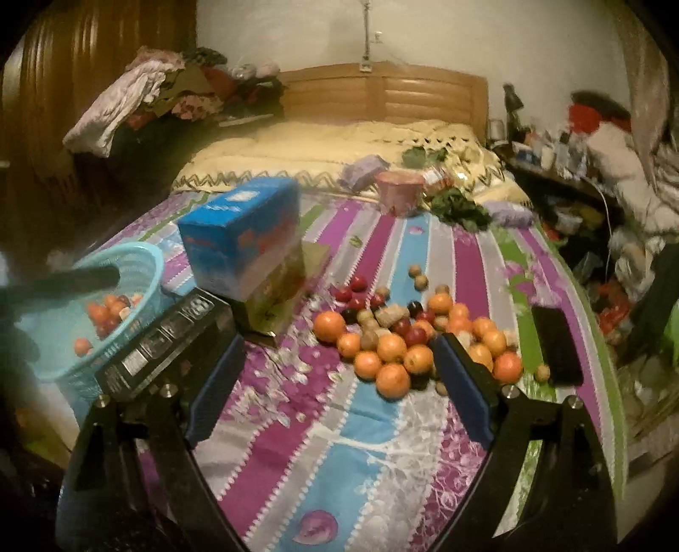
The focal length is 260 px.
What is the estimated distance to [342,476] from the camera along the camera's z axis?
20.5 centimetres

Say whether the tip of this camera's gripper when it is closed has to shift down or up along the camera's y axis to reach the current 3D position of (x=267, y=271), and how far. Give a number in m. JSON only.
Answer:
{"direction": "up", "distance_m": 0.035}

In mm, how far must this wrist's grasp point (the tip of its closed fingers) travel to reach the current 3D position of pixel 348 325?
258

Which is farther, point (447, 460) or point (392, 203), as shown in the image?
point (392, 203)

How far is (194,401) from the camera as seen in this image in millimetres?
65

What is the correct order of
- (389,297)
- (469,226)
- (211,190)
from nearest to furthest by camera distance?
(389,297) → (469,226) → (211,190)

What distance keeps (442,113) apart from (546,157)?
2.413 ft

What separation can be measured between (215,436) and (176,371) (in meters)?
0.086

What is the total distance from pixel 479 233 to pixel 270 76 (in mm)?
1777

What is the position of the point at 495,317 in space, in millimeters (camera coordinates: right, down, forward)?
(263, 78, 365)

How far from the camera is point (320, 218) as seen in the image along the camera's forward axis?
0.672m

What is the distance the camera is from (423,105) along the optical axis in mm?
1373

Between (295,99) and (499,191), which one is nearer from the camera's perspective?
(499,191)

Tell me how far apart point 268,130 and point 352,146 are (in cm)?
66.4

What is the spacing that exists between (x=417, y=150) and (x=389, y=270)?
22.89 inches

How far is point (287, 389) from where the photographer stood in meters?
0.298

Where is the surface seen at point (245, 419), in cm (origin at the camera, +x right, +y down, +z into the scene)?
(-10.6, 17.4, 25.7)

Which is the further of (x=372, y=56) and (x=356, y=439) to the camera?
(x=372, y=56)

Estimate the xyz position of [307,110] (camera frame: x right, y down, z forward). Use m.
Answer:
(-0.198, -1.147, 1.614)

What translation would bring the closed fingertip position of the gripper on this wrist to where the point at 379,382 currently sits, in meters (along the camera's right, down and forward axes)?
(0.051, 0.094, 0.154)

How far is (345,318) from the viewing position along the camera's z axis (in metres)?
0.381

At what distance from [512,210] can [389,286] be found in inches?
19.13

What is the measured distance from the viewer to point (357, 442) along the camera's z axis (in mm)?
243

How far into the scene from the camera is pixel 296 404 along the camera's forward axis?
11.18 inches

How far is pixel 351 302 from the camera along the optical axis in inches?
15.93

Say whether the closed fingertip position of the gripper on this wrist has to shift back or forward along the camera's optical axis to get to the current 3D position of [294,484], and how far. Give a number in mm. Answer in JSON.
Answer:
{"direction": "forward", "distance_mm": 67}

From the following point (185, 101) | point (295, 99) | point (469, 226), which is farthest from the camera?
point (295, 99)
